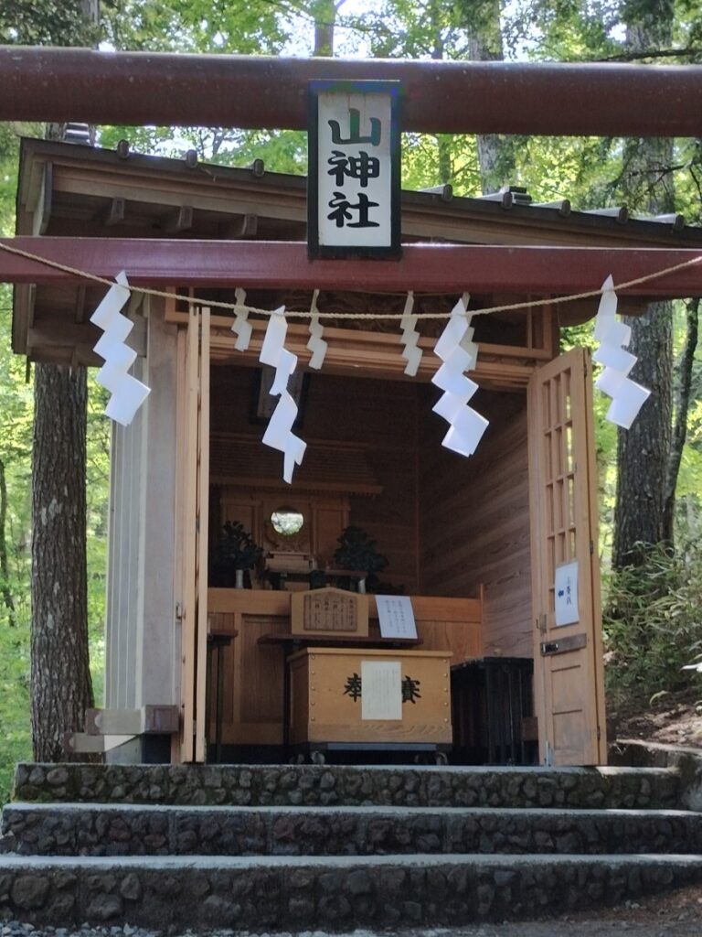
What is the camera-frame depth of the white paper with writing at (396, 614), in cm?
819.5
